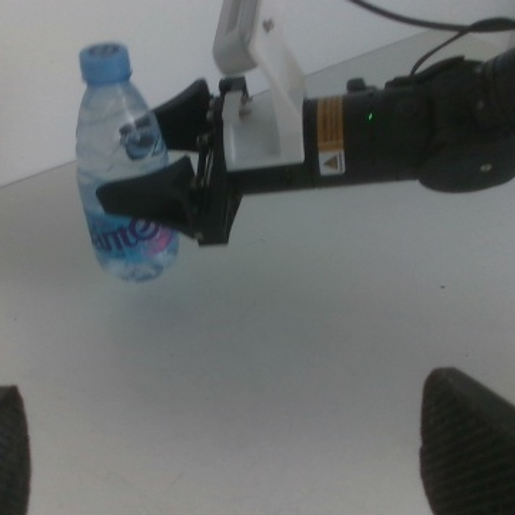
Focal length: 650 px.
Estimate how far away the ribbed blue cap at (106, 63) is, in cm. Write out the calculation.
Physical span ≈ 2.8 cm
Edge pixels: (80, 66), (129, 61)
Apparent span = √((129 - 80)² + (66 - 61)²) = 49 px
Distance from the camera = focal length · physical span / apparent span = 650 · 2.8 / 49 = 37.1 cm
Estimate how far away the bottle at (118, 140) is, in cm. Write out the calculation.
Physical span ≈ 15.4 cm
Edge pixels: (106, 43), (137, 281)
Apparent span = √((137 - 106)² + (281 - 43)²) = 240 px
Distance from the camera = focal length · physical span / apparent span = 650 · 15.4 / 240 = 41.7 cm
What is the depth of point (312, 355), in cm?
47.0
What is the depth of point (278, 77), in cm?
35.7
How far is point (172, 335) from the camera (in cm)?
49.2
